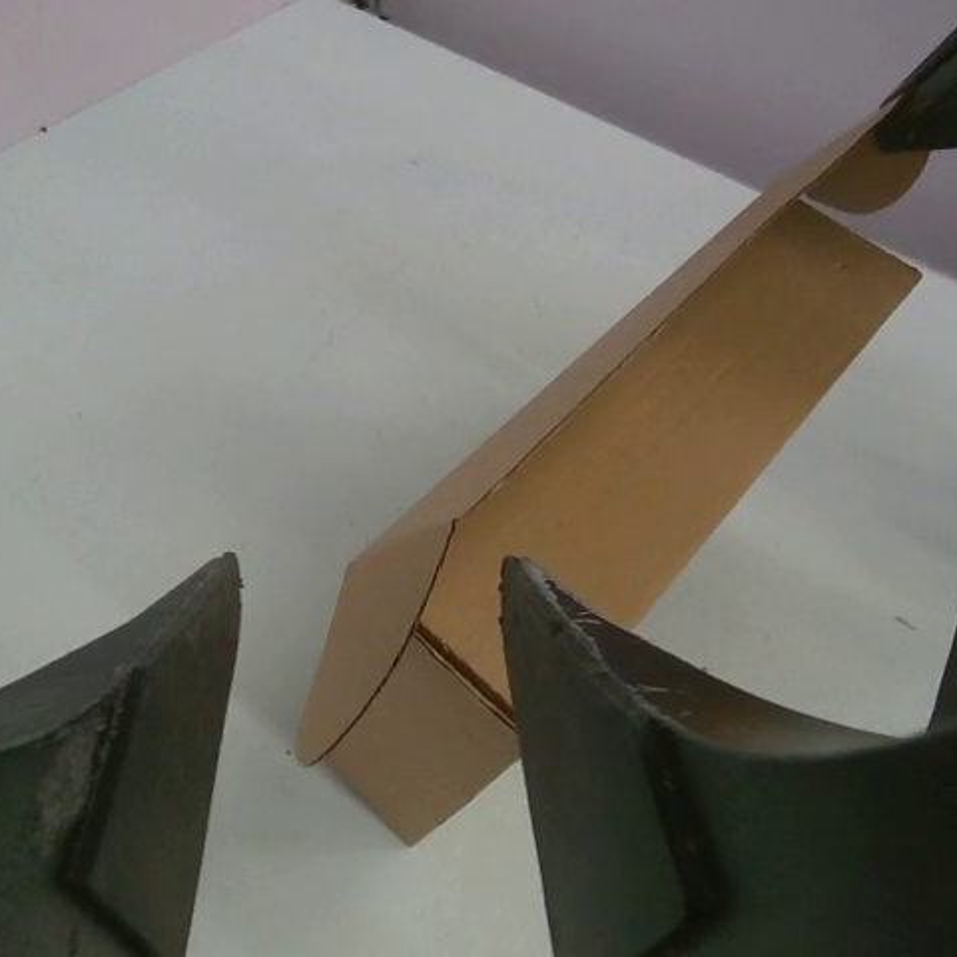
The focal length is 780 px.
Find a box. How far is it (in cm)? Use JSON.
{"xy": [648, 459], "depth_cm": 23.5}
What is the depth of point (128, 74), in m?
0.635
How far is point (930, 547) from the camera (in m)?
0.455
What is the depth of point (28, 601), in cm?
38.6
